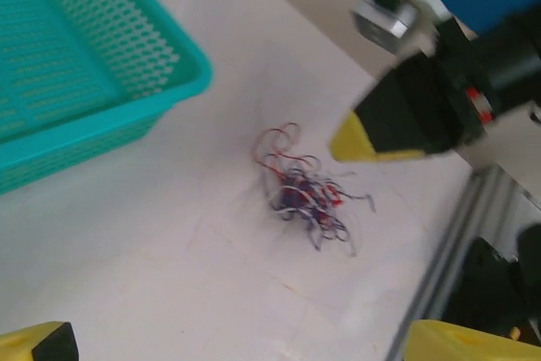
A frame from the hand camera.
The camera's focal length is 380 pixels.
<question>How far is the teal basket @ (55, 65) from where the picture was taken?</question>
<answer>39.8 centimetres.</answer>
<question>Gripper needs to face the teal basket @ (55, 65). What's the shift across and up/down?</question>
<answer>Left by 19.4 centimetres, up by 2.7 centimetres.</answer>
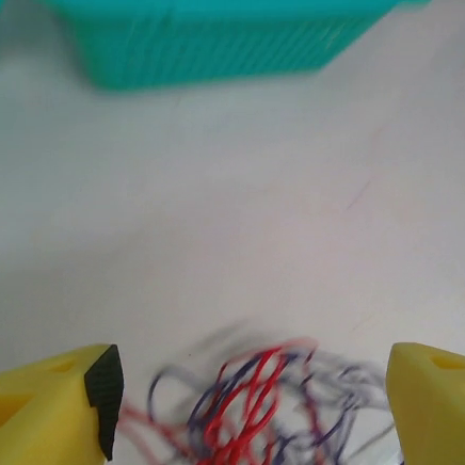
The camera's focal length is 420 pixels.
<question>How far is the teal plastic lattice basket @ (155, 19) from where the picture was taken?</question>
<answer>21.7 centimetres.</answer>
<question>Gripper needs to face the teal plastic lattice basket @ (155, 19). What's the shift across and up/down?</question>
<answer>Left by 5.1 centimetres, up by 6.6 centimetres.</answer>
